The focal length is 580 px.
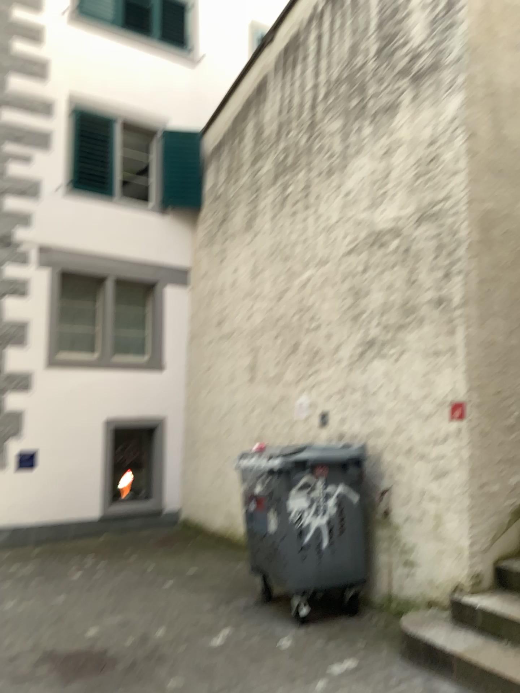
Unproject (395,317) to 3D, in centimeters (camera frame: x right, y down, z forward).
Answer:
(108, -22, 468)

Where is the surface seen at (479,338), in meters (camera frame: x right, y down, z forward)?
(1.51, -0.04, 4.03)

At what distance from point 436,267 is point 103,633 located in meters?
3.75

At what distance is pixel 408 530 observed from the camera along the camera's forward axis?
14.2ft

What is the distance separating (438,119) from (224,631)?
420 centimetres

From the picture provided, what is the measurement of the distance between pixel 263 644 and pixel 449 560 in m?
1.41

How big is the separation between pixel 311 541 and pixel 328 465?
58 centimetres

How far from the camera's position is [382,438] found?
4734 millimetres

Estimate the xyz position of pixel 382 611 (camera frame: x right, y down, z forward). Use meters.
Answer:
(0.91, 2.01, 4.37)

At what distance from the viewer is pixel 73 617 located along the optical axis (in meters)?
4.84

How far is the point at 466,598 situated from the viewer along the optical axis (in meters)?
3.76

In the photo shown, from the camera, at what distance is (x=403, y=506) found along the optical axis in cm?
441

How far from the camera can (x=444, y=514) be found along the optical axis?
403cm

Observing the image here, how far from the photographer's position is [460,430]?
402cm

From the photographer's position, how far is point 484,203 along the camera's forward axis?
4207 millimetres

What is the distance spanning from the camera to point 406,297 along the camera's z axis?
457cm

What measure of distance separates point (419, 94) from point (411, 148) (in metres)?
0.43
